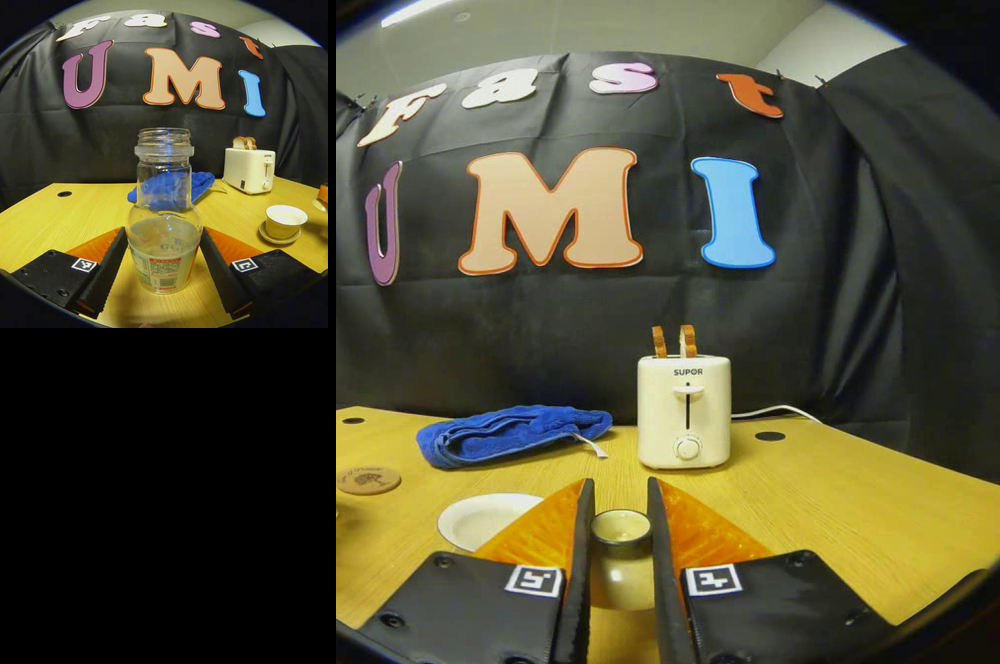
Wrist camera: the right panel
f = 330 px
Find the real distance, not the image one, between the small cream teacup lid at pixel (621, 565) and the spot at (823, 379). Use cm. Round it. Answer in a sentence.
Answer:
I'd say 72 centimetres.
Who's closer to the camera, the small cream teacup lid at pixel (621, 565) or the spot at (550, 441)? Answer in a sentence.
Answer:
The small cream teacup lid at pixel (621, 565) sits closer.
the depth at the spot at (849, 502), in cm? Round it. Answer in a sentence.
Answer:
The depth is 26 centimetres.
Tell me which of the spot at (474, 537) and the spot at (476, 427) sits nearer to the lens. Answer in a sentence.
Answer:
It's the spot at (474, 537).
